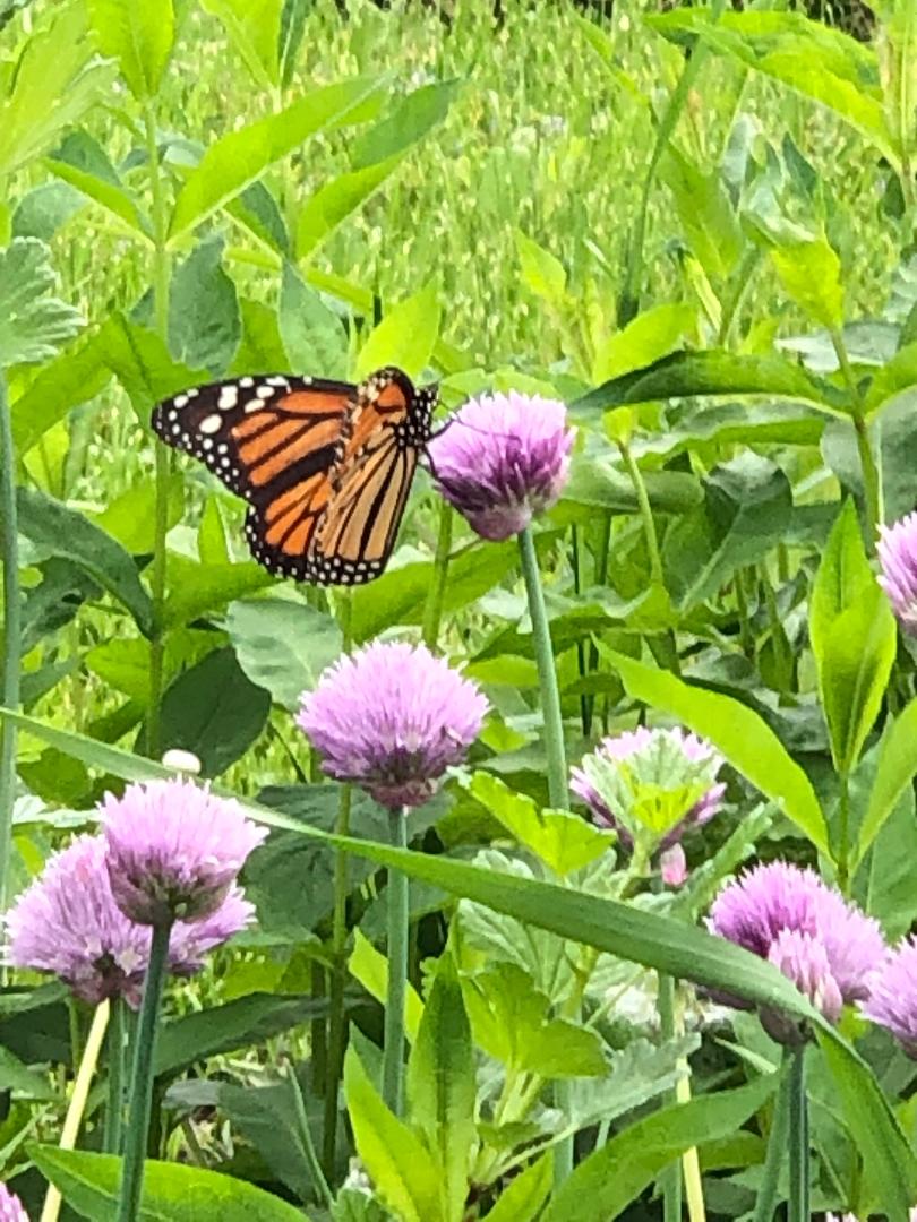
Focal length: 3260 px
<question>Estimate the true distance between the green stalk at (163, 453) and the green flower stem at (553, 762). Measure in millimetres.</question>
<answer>About 215 mm.</answer>
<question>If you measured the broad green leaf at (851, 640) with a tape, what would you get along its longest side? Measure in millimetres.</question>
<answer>Maybe 46 mm.</answer>
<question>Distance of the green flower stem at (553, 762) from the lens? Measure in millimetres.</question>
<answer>519 mm from the camera.</answer>
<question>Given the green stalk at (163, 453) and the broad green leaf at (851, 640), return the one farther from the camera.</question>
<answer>The green stalk is the more distant one.</answer>
